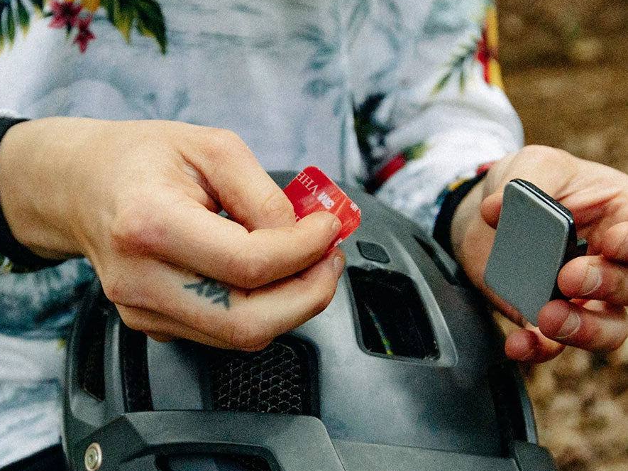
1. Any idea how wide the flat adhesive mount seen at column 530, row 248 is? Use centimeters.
4.1
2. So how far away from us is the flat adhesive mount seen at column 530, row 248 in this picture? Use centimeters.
52.4
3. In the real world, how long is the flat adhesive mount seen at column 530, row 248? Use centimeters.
5.8
